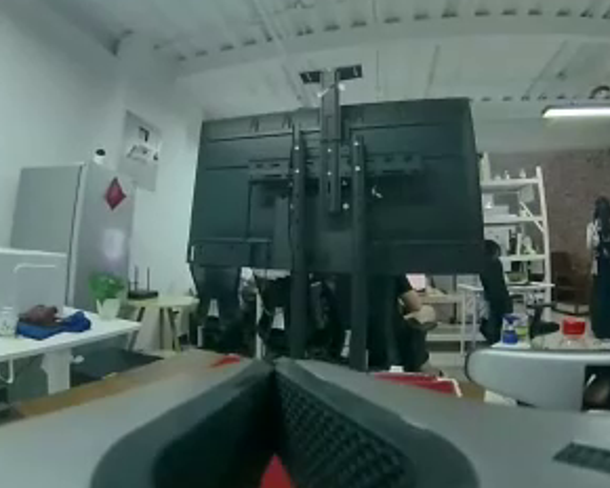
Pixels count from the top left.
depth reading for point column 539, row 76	3.1 m
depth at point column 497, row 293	2.6 m
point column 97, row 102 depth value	2.1 m
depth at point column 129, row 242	1.9 m
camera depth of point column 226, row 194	1.4 m
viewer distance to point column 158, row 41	2.5 m
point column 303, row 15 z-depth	2.3 m
